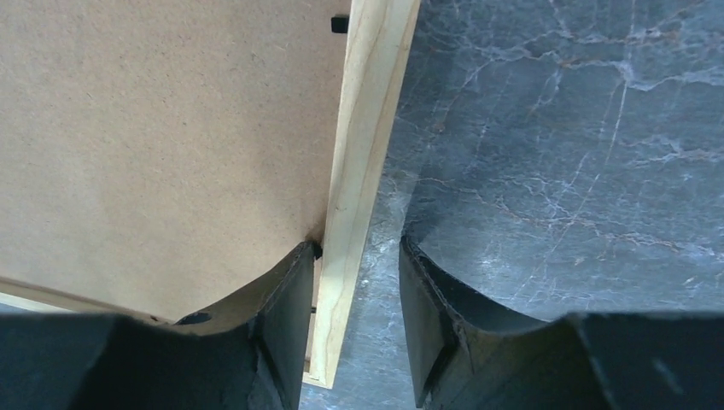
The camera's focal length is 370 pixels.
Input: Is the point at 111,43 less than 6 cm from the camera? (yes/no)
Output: No
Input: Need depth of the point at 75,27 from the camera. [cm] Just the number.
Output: 10.9
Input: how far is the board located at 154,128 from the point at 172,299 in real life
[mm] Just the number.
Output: 118
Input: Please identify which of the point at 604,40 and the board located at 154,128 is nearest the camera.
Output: point at 604,40
